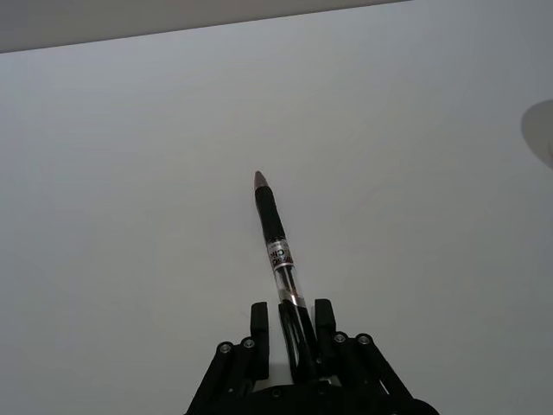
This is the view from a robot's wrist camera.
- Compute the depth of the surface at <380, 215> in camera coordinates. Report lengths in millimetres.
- about 210 millimeters
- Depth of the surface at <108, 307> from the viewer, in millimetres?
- about 179 millimeters
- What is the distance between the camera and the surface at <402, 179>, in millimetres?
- about 225 millimeters
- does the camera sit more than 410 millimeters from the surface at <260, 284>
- no
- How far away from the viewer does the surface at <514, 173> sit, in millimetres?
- about 229 millimeters
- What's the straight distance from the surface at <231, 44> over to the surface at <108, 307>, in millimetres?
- about 242 millimeters
